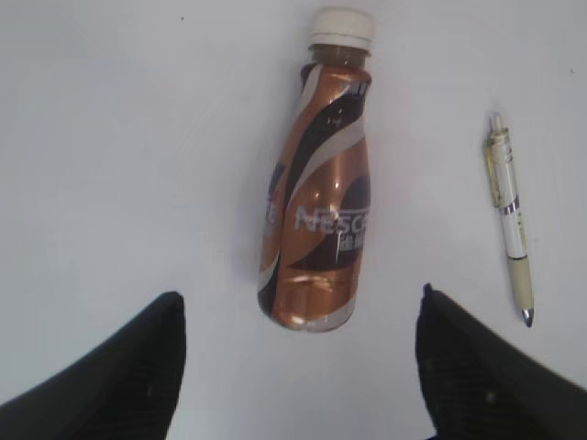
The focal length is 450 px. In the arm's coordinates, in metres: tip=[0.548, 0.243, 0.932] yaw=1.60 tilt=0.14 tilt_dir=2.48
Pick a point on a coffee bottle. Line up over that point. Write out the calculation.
Coffee bottle: pixel (320, 198)
Going straight down, the gripper lands at: (278, 209)
Offset right in the picture ≈ 0.020 m
Offset up in the picture ≈ 0.008 m
Picture right, in the arm's axes = (cos(yaw), sin(yaw)) = (cos(1.60), sin(1.60)) = (-0.029, 1.000)
Picture up, in the arm's axes = (-sin(yaw), cos(yaw)) = (-1.000, -0.029)
Move = offset right * picture right + offset up * picture up = 0.020 * (-0.029, 1.000) + 0.008 * (-1.000, -0.029) = (-0.009, 0.020) m
Goal = tip + move = (0.548, 0.243) + (-0.009, 0.020) = (0.539, 0.263) m
Length of the move = sqrt((-0.009)^2 + 0.020^2) = 0.022 m
Lined up to begin with (within 0.02 m)? 0.022 >= 0.02, so no
